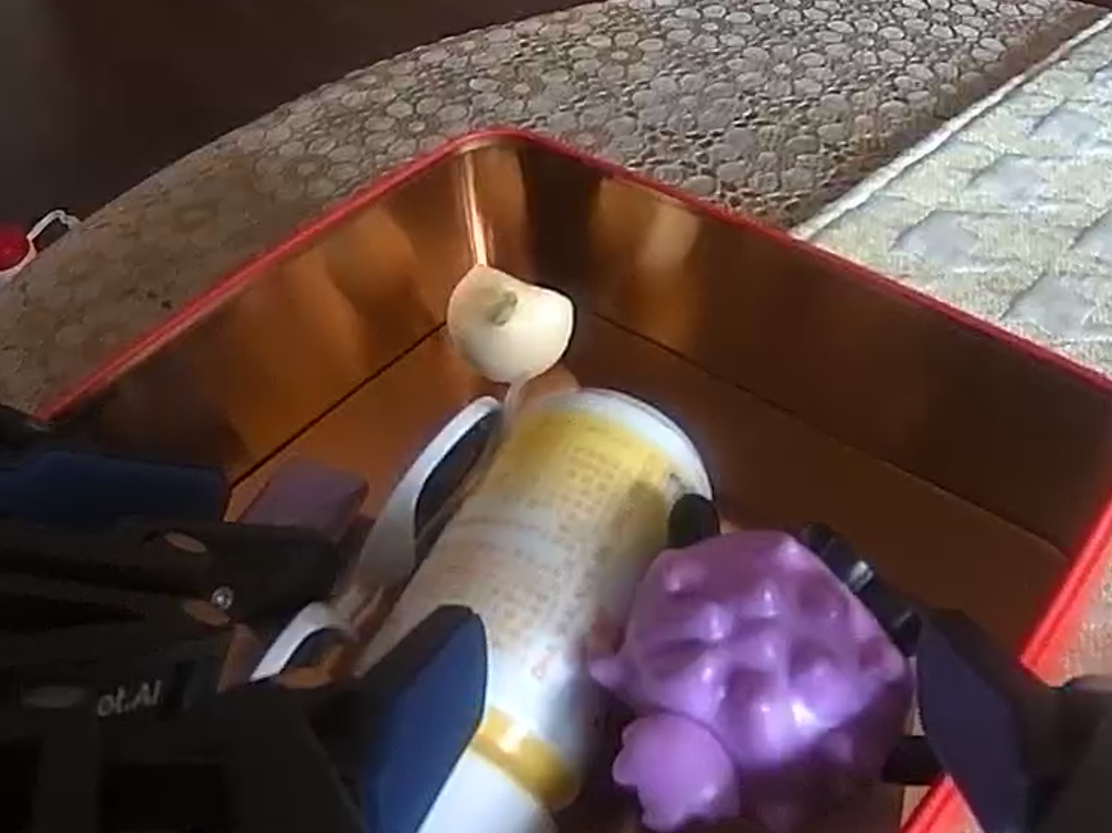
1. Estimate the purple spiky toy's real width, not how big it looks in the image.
Around 4.7 cm
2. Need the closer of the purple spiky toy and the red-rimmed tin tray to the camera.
The purple spiky toy
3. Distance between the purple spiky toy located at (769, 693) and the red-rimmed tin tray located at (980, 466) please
Around 10.0 cm
